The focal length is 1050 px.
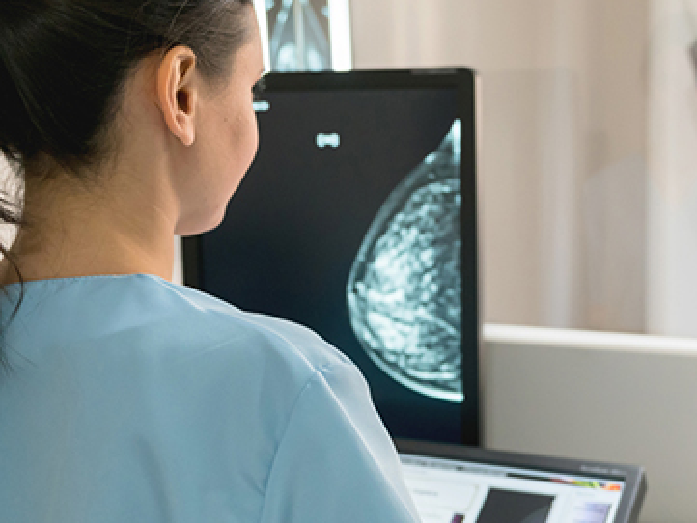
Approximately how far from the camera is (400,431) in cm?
122

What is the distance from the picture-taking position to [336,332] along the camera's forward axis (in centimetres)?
124

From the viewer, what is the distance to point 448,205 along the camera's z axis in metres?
1.13

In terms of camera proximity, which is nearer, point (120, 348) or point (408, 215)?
point (120, 348)

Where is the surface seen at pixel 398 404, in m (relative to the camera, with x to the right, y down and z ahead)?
(0.06, 0.17, 1.22)

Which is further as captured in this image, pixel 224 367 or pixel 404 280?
pixel 404 280

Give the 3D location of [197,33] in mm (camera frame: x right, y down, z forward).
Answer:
(-85, -131, 639)

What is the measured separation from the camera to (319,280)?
1.24 m

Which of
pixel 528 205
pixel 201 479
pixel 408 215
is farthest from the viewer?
pixel 528 205

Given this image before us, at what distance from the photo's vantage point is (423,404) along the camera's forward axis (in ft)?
3.92

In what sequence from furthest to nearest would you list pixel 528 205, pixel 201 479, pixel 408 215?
pixel 528 205 > pixel 408 215 > pixel 201 479

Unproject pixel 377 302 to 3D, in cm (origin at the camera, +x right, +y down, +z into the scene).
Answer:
(3, 5, 121)

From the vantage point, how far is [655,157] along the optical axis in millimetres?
1490

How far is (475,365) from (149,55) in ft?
1.99

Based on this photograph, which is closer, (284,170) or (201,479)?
(201,479)

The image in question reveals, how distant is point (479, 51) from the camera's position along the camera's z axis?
1646 mm

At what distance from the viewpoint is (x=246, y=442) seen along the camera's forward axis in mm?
562

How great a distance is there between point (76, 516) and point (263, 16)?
121 centimetres

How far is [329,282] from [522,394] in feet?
1.06

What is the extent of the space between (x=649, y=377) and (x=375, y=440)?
0.77 metres

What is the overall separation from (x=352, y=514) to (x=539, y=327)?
3.24ft

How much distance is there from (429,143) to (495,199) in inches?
17.8

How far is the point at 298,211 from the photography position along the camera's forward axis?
1.24 metres
